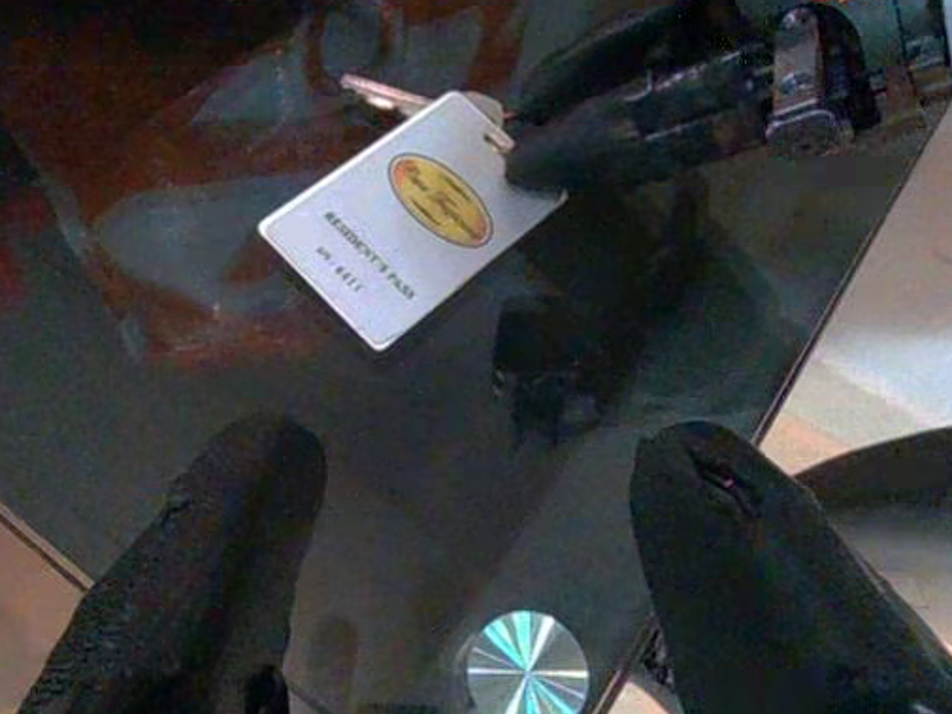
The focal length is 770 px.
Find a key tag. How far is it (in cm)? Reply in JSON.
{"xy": [417, 213], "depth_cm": 24.2}
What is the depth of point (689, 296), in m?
0.242
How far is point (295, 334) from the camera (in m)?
0.228
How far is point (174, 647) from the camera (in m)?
0.062
